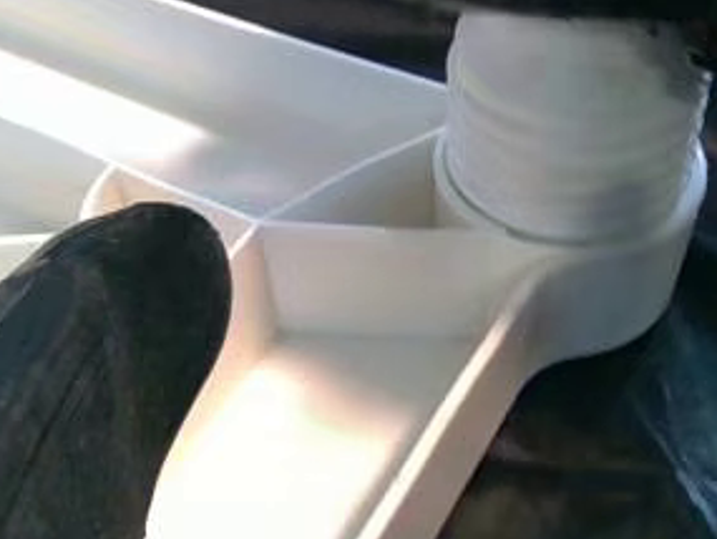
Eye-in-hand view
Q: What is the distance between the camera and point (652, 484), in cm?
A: 21.4 cm
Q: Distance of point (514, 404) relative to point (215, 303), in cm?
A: 13.7 cm
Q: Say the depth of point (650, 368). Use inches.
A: 9.0 in
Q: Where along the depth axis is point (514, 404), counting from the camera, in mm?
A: 226 mm
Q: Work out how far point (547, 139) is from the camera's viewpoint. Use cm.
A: 18.6 cm
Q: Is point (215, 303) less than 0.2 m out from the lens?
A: yes
